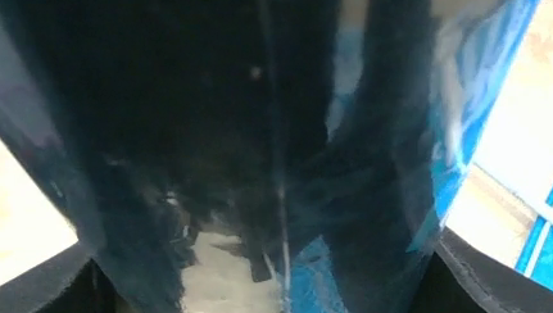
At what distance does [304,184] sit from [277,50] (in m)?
0.018

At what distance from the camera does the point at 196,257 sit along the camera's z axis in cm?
6.9

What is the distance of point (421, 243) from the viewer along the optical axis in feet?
0.276

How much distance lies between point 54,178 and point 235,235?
0.071 ft

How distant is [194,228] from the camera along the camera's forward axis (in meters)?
0.063

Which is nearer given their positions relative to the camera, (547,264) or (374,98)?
(374,98)

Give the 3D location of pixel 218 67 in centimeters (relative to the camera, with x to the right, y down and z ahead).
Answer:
(-0.5, -0.7, 4.5)

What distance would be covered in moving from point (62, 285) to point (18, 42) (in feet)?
0.179

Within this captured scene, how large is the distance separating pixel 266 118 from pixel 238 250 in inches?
0.89

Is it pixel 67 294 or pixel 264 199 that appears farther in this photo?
pixel 67 294

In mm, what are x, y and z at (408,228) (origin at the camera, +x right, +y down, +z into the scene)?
(18, 10, 75)

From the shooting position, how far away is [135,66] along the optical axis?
0.045 m

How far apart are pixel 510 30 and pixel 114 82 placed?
3.9 centimetres

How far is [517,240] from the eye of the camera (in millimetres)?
331

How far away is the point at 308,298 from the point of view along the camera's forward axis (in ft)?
0.258

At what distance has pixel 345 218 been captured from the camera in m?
0.065

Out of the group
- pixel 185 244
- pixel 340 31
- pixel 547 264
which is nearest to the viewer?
pixel 340 31

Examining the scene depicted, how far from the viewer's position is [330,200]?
0.200 feet

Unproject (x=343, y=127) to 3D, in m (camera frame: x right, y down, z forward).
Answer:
(0.006, -0.003, 0.053)

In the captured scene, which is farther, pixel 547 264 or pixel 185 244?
pixel 547 264

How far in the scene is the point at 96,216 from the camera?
0.217 feet

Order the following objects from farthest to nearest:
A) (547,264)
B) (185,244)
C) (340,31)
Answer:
(547,264) > (185,244) > (340,31)

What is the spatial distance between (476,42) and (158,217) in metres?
0.038
